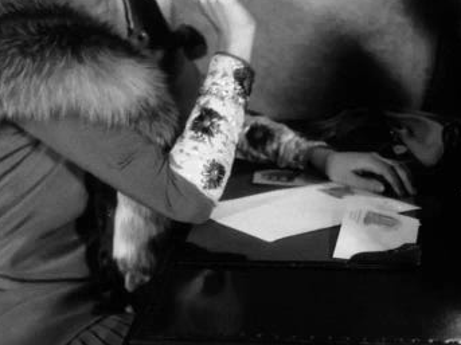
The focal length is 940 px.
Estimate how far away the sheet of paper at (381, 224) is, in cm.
165.2
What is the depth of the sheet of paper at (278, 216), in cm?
176.2
